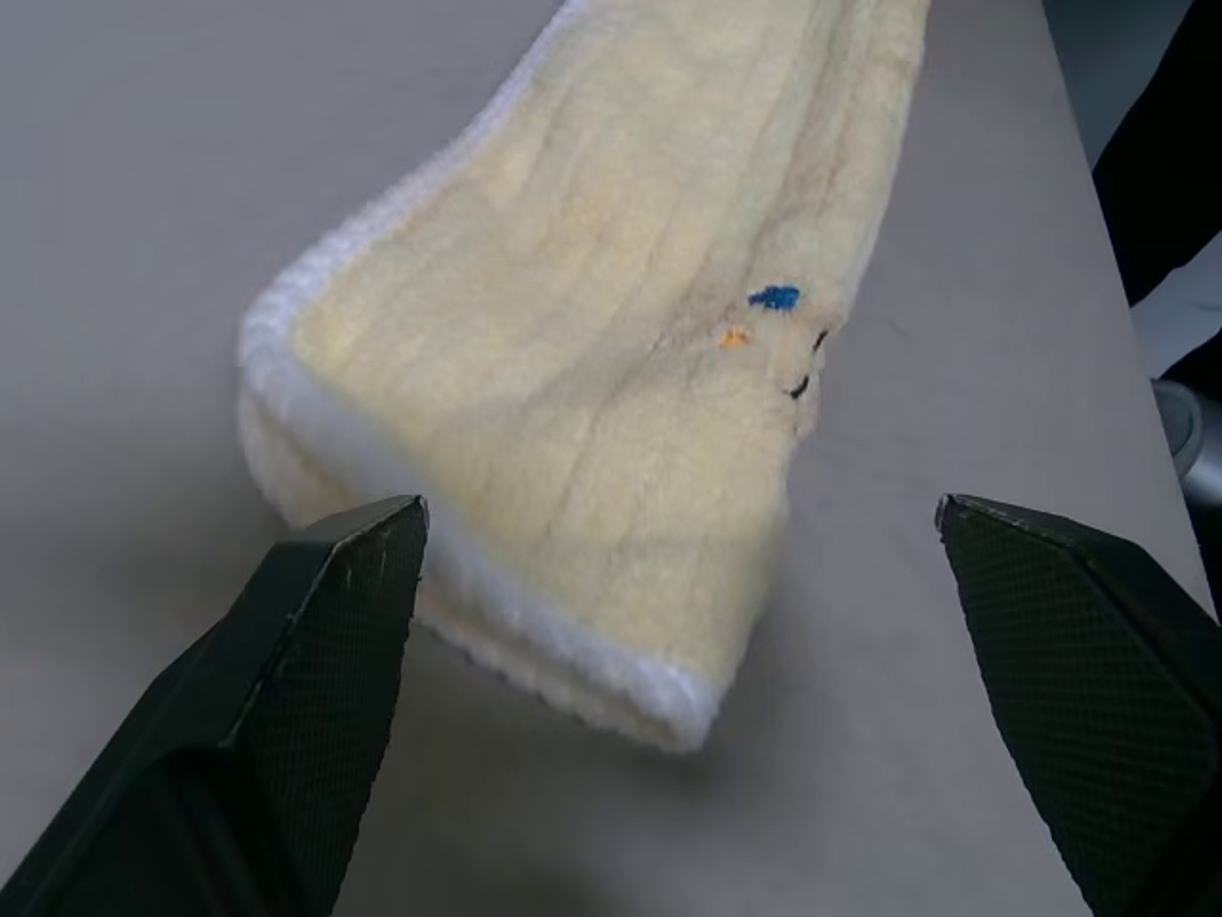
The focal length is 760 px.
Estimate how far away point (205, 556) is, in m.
0.130
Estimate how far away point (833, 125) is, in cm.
22.2
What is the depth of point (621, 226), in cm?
17.9
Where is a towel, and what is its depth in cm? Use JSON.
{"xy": [566, 339], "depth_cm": 15.5}
